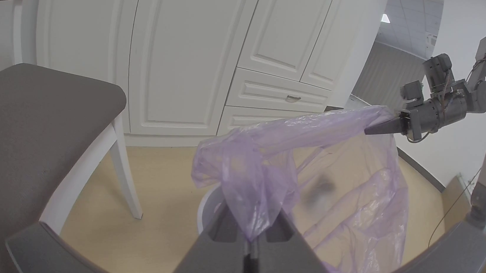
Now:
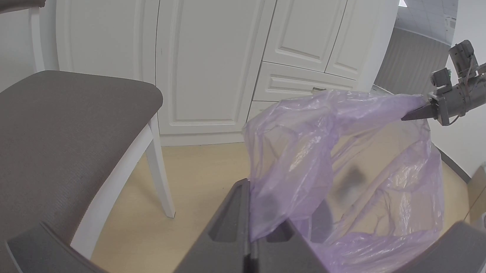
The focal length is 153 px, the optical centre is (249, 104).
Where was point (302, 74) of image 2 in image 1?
[276, 82]
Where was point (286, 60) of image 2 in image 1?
[260, 68]
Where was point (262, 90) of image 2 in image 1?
[235, 96]
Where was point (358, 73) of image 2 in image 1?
[333, 84]
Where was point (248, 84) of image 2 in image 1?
[221, 89]
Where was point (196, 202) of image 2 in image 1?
[164, 204]
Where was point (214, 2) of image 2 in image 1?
[192, 6]
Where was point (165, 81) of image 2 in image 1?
[138, 81]
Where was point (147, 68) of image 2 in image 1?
[121, 67]
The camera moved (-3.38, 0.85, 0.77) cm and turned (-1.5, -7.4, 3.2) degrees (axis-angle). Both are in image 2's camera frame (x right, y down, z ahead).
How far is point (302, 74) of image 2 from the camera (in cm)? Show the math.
In image 1: (276, 82)
Lens distortion: small
Without the rotation = (276, 82) rotated by (1.5, 7.4, -3.2) degrees = (296, 75)
Disparity in x = 296 - 302 = -6 px, too small to triangulate
Depth by eye: about 72.4 cm
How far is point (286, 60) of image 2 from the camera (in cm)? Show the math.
In image 1: (260, 68)
Lens distortion: small
Without the rotation = (260, 68) rotated by (1.5, 7.4, -3.2) degrees = (278, 62)
Disparity in x = 278 - 286 = -8 px, too small to triangulate
Depth by eye: about 65.5 cm
